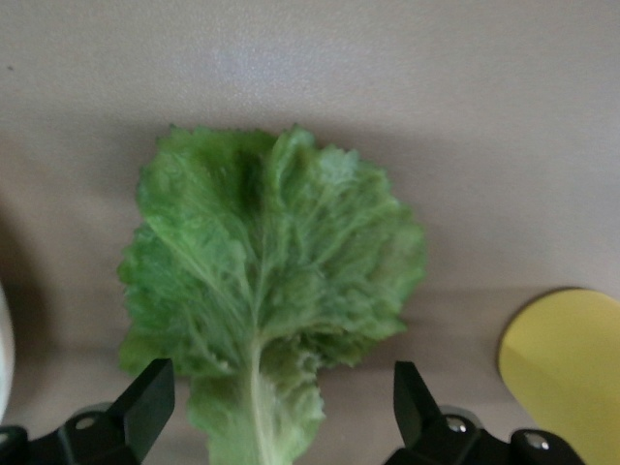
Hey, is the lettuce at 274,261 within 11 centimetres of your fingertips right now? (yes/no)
yes
